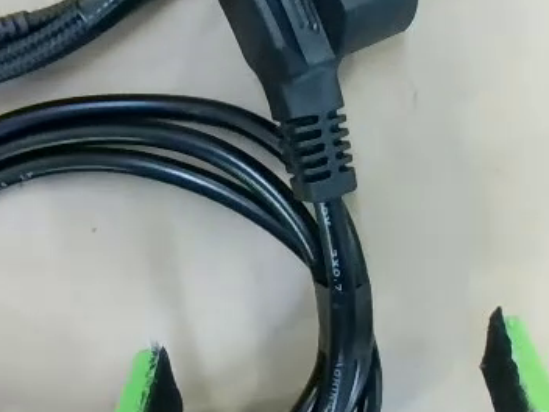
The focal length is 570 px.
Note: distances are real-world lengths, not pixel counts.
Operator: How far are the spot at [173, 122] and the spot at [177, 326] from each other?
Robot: 63mm.
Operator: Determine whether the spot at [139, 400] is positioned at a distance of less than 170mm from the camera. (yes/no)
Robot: Yes.
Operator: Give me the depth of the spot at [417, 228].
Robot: 159mm.
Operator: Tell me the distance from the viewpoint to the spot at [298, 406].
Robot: 151mm.
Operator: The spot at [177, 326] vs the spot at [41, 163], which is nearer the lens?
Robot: The spot at [41, 163].
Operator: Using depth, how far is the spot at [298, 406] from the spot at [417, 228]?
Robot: 60mm.
